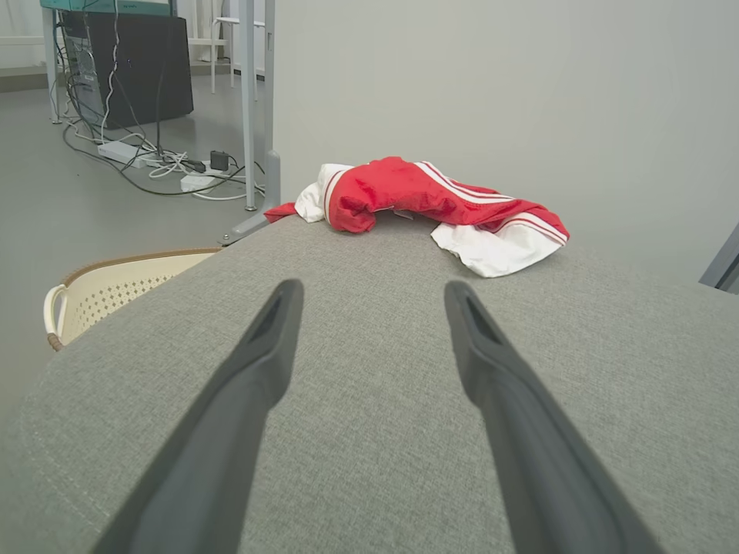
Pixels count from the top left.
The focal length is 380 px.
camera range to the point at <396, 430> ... 22.1 centimeters.
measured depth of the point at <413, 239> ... 41.2 centimeters.
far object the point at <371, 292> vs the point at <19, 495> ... The point at <371, 292>.
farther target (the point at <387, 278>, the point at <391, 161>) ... The point at <391, 161>.
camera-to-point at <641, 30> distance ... 54.8 centimeters.
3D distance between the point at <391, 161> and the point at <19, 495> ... 42.8 centimeters.
